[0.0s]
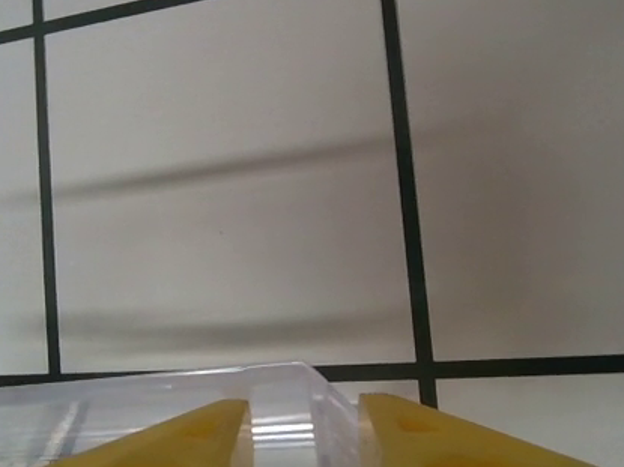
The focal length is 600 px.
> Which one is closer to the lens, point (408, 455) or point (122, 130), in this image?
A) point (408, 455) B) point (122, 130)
A)
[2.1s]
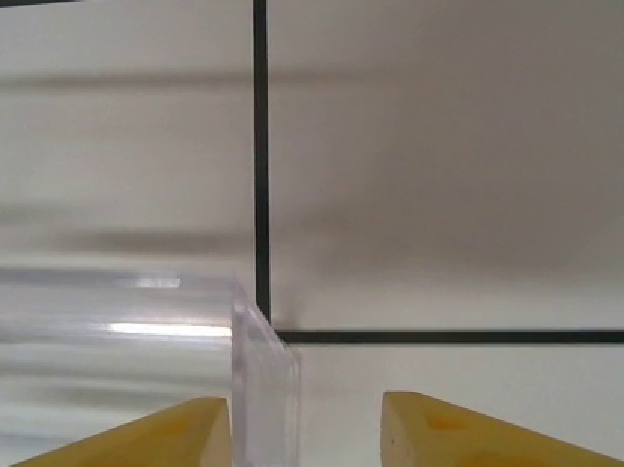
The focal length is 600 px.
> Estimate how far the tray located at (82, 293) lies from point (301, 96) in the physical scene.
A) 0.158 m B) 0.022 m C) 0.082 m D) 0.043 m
C)
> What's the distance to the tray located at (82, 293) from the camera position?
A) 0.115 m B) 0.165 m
B)
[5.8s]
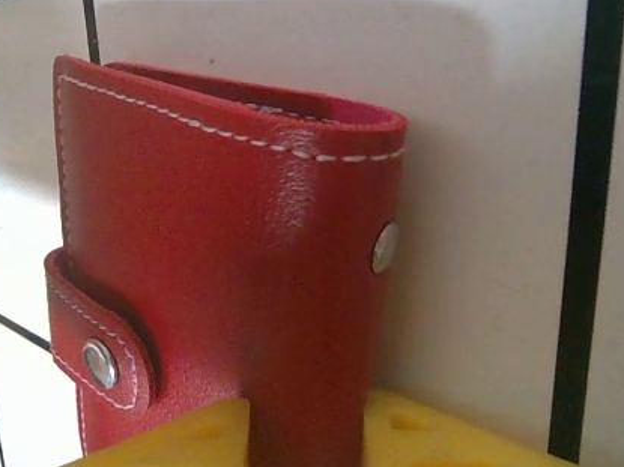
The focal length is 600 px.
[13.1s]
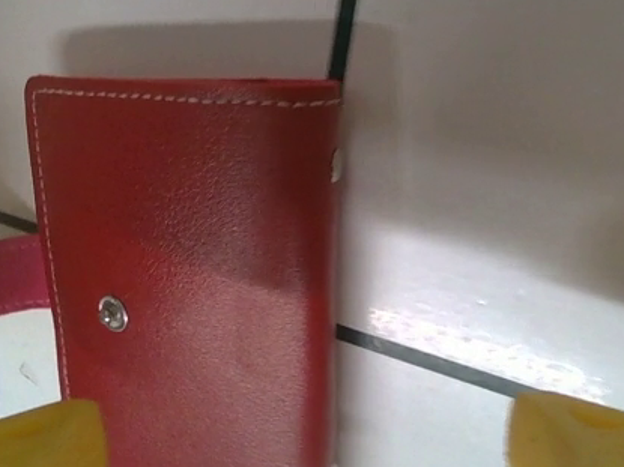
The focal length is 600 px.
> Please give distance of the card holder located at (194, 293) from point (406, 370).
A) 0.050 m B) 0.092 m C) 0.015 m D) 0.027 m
A)
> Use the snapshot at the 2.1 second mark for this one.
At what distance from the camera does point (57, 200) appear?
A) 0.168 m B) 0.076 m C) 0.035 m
A)
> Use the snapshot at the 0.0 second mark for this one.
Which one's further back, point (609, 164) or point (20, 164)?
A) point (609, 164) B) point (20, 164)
B)
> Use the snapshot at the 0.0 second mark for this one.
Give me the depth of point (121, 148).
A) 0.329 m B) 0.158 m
B)
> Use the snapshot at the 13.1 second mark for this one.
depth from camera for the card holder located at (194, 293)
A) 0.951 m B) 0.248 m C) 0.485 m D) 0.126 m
D)
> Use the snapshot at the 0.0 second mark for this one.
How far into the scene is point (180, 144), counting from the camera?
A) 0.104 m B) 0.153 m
B)
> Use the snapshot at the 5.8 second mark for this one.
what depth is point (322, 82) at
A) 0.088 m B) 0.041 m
A)
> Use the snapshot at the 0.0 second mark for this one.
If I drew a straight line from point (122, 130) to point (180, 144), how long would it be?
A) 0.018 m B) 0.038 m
A)
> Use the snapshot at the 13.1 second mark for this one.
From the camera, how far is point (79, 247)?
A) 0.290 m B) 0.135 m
B)
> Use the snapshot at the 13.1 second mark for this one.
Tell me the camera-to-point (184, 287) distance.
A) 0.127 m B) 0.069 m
A)
